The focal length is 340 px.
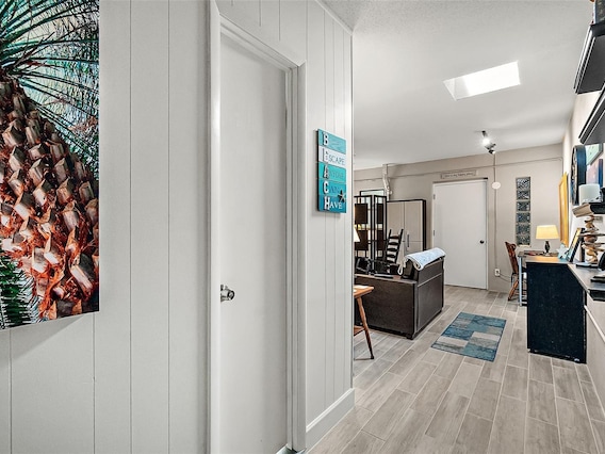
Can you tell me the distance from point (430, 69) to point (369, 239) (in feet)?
14.8

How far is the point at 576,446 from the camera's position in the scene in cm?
196

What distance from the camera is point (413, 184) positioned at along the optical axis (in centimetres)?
741

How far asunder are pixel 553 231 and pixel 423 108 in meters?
3.03

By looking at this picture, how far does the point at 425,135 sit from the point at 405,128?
0.59 meters

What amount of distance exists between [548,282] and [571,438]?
5.34 ft

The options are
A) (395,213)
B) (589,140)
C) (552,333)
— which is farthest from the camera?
(395,213)

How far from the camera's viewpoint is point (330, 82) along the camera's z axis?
208 centimetres

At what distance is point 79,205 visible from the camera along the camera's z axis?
0.88m

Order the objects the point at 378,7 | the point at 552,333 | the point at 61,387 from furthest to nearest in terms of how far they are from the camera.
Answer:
the point at 552,333, the point at 378,7, the point at 61,387

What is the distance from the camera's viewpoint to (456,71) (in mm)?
3004

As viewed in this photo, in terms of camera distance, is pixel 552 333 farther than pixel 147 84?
Yes

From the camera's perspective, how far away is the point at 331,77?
2092 mm

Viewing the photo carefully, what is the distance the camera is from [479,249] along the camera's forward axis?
259 inches

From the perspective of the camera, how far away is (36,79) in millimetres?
807

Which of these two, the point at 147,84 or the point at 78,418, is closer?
the point at 78,418

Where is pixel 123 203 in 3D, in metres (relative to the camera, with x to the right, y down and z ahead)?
(-0.55, -0.07, 1.00)

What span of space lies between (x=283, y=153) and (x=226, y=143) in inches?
16.5

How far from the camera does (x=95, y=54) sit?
3.02ft

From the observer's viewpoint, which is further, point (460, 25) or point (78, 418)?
point (460, 25)

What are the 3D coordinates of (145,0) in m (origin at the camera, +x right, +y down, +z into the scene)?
(-0.50, -0.73, 1.05)

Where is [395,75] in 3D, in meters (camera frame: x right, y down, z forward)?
(0.83, -1.36, 3.04)

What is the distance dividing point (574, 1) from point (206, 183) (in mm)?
2494
